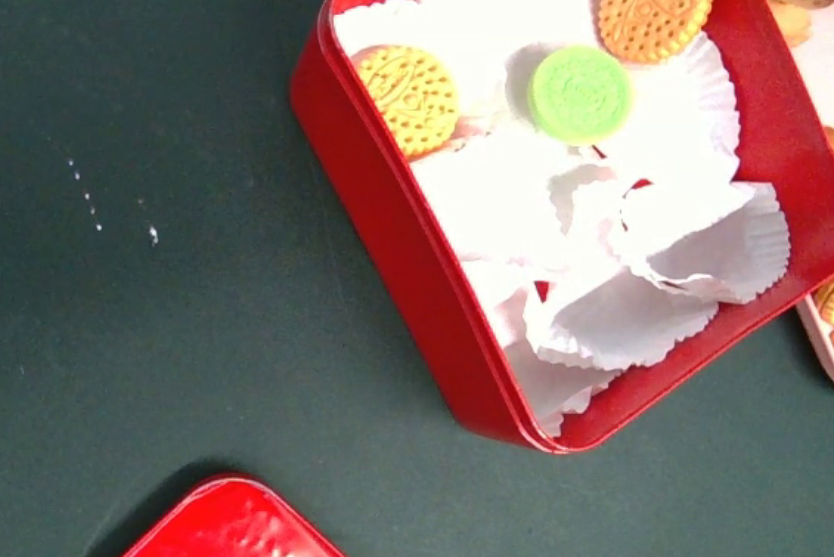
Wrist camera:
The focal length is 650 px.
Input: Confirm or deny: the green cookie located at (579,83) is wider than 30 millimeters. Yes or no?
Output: yes
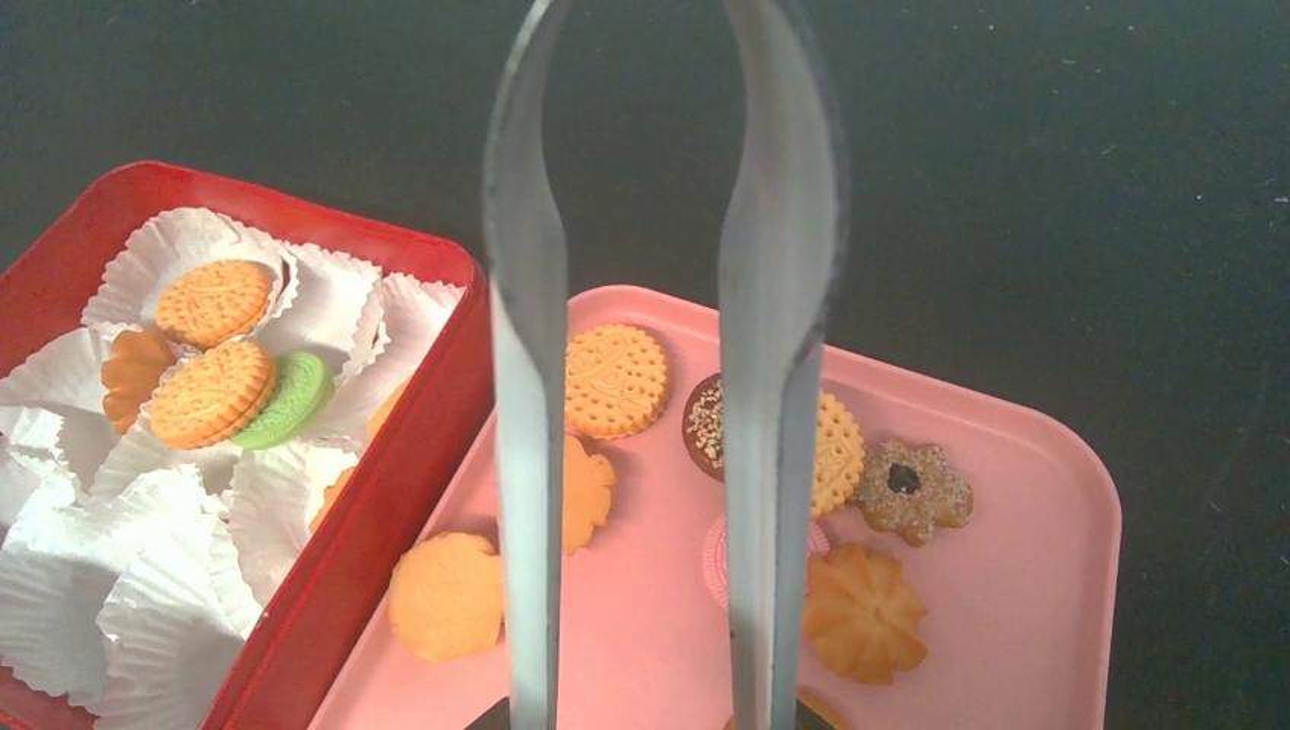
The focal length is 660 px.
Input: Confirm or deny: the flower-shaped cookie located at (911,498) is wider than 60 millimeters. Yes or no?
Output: no
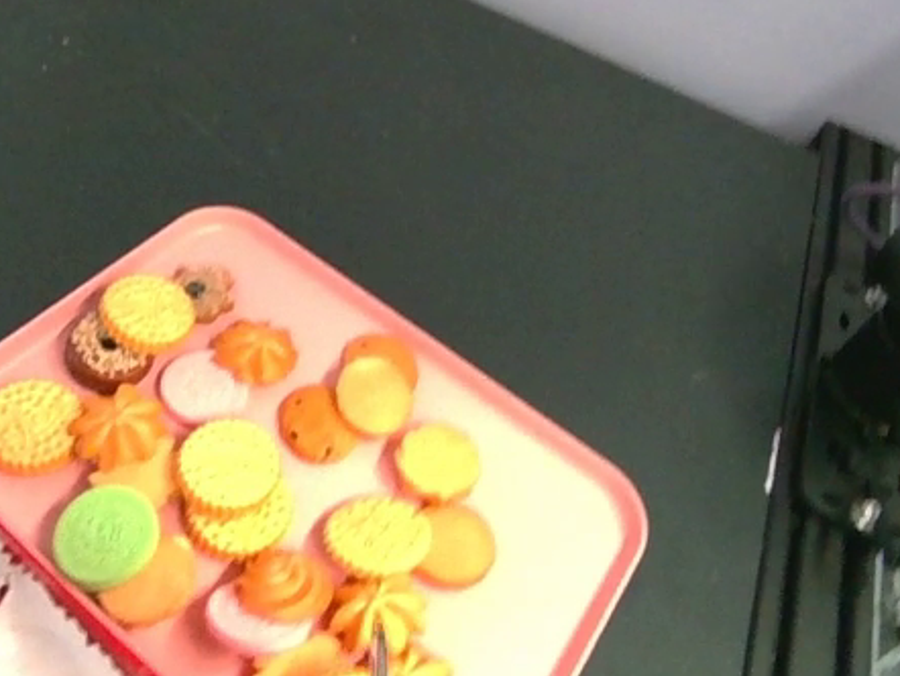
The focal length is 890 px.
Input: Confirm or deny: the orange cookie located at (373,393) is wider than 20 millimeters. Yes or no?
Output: yes
